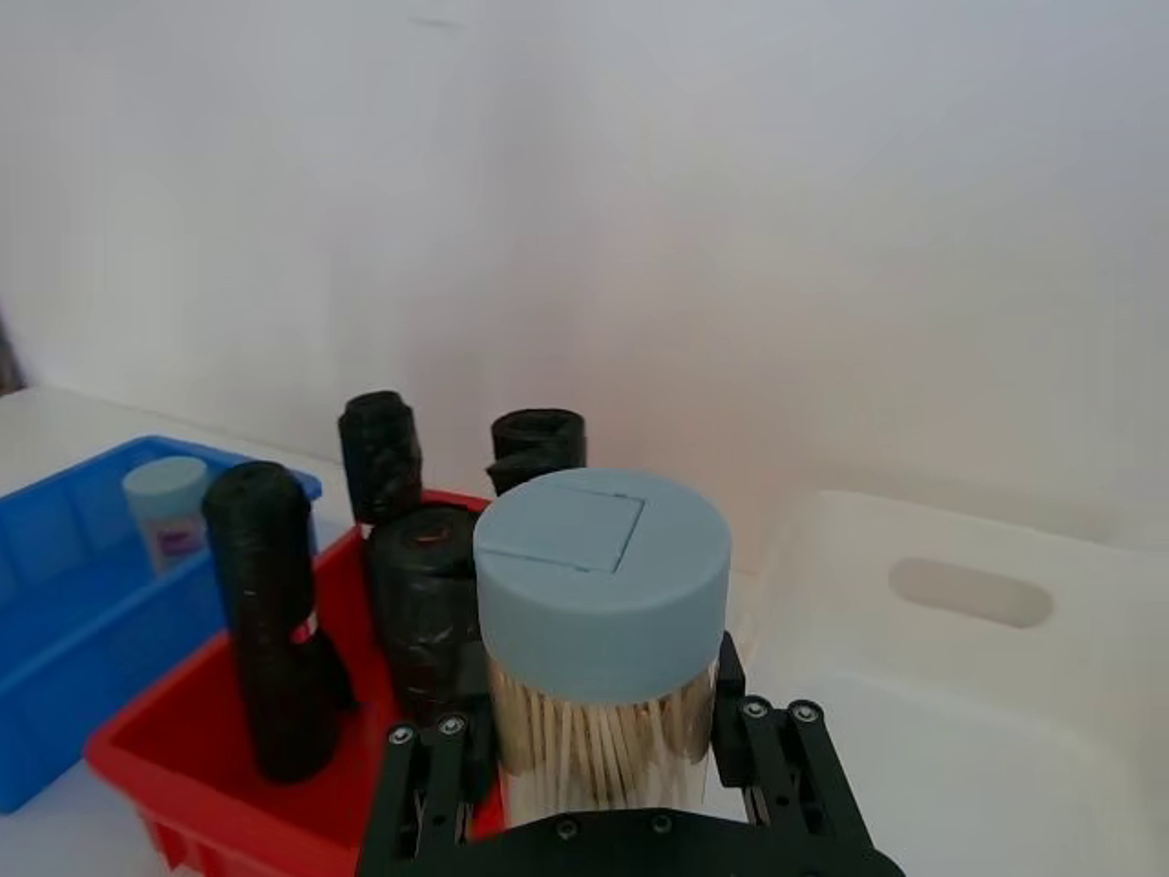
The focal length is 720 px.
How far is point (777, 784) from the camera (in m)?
0.123
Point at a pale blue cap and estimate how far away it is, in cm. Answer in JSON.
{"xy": [603, 565], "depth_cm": 12.5}
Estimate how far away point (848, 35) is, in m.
0.364
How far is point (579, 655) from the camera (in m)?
0.119
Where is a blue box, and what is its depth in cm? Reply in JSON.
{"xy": [95, 625], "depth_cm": 35.8}
